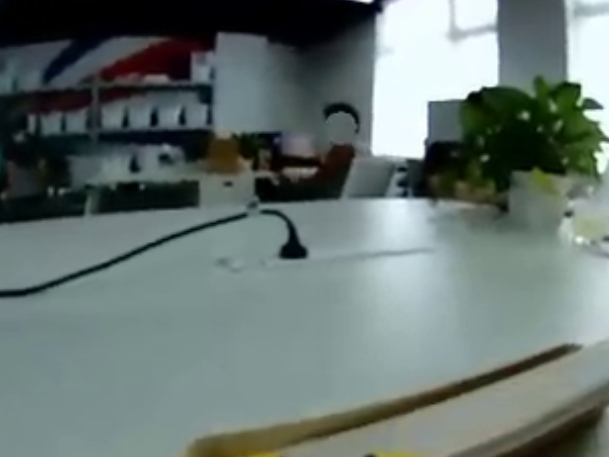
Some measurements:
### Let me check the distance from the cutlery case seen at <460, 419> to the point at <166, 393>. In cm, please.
16.0

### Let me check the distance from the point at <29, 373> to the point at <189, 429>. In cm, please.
12.8

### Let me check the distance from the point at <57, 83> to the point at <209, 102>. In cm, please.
183.8

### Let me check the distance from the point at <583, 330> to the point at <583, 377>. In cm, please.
18.5

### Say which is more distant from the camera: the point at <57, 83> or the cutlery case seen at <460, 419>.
point at <57, 83>

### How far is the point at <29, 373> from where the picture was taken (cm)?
22.1

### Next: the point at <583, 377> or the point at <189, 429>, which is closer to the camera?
point at <583, 377>

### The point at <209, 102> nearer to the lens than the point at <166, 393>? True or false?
False.

